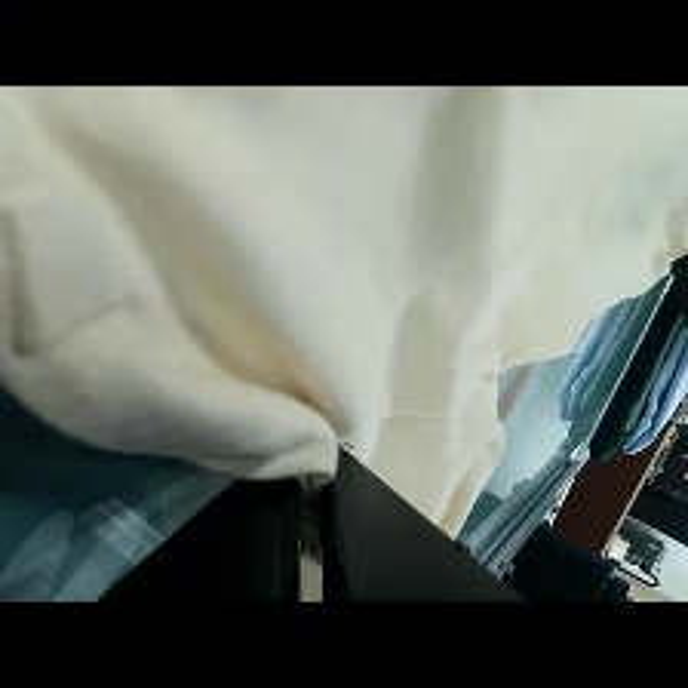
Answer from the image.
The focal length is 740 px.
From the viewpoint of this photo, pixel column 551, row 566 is 0.632 metres away.
